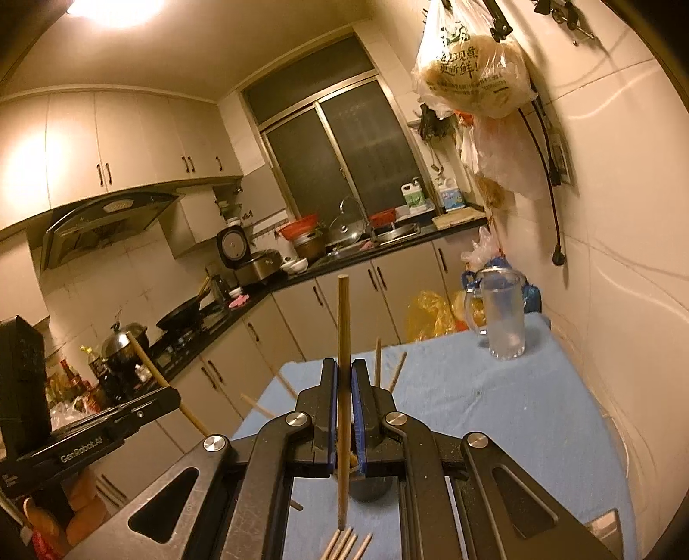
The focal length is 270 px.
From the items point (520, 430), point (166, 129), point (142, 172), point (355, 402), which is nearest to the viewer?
point (355, 402)

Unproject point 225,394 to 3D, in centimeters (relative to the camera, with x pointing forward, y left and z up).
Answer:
(116.7, 56.6, -47.6)

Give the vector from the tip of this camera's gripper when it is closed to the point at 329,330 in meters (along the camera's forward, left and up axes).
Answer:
(1.614, 0.069, -0.174)

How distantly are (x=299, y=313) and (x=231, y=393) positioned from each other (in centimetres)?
72.2

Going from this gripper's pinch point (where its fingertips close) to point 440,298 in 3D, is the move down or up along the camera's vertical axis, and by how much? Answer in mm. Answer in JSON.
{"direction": "up", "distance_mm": 36}

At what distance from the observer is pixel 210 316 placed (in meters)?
1.54

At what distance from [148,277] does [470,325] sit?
1751 millimetres

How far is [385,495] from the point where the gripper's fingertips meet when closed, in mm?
285

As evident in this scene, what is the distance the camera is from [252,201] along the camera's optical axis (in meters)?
2.05

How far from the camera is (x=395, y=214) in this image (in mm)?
1871

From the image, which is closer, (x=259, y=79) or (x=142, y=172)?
(x=142, y=172)

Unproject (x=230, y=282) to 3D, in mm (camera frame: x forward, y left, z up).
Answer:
(1915, 837, 122)

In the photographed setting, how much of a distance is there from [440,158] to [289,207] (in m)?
1.22

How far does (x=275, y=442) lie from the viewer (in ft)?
0.22

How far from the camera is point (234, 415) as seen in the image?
3.847 ft

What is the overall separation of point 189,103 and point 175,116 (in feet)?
0.92

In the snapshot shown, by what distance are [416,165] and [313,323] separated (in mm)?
1377

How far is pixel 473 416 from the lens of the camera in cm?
34.7

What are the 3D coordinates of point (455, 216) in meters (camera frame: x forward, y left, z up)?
(1.392, -0.680, 0.481)

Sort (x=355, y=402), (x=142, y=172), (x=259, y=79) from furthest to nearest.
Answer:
(x=259, y=79)
(x=142, y=172)
(x=355, y=402)

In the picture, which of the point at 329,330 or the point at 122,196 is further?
the point at 329,330

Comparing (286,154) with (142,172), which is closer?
(142,172)

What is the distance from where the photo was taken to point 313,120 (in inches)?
69.05

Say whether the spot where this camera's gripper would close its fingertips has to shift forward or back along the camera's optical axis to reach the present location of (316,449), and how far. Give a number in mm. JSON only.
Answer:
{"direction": "back", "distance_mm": 60}

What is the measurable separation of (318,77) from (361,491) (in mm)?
2421

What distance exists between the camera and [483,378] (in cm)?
40.9

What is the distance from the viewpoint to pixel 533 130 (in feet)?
1.23
